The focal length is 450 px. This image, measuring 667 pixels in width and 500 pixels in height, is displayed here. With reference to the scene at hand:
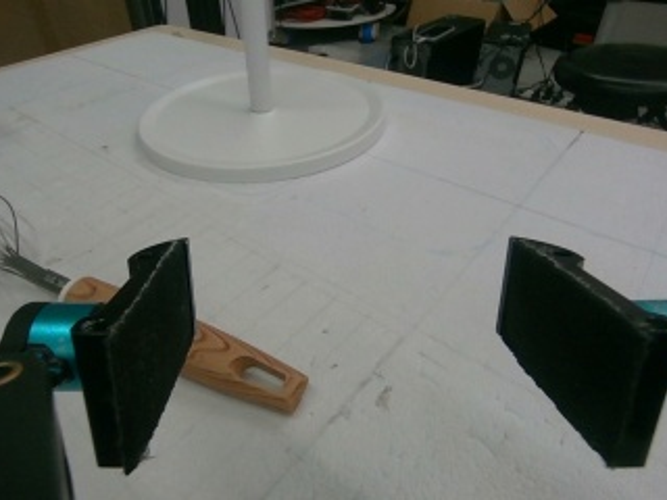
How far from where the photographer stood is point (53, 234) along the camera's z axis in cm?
26.8

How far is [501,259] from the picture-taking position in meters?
0.245

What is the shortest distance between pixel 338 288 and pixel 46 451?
187 millimetres

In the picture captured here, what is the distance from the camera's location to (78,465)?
158 mm

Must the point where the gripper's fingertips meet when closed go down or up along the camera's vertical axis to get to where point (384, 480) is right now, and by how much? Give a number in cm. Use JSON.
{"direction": "down", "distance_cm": 7.2}

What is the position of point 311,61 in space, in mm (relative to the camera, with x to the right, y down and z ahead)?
(-26, -218, 522)

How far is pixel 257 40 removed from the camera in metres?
0.348

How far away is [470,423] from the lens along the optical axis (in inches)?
6.79

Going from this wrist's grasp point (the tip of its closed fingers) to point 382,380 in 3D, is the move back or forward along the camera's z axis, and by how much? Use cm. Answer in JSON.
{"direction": "forward", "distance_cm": 7.5}

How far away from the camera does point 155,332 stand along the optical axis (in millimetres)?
77

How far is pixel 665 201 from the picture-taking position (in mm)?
285

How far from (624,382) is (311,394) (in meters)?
0.129

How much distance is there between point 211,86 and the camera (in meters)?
0.432

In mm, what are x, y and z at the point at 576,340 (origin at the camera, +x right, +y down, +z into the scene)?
(42, 16, 82)

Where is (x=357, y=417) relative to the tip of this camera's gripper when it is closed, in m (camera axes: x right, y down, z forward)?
(0.009, 0.058, 0.061)

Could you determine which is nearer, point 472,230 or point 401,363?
point 401,363

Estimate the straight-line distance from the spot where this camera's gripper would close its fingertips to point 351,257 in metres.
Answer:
0.136

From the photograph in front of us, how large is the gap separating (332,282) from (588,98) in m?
1.067

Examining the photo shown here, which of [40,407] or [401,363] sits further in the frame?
[401,363]

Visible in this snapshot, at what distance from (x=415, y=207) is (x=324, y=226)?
59 mm

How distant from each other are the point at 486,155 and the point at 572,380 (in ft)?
0.909

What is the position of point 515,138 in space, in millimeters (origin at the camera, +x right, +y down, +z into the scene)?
(138, -85, 356)

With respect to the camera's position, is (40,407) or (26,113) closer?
(40,407)

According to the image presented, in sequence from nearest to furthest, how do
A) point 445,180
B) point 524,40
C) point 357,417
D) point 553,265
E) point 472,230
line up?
point 553,265 < point 357,417 < point 472,230 < point 445,180 < point 524,40

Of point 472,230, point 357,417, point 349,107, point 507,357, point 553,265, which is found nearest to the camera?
point 553,265

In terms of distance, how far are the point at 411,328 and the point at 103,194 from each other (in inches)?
9.00

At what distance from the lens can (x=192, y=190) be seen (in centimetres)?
30.4
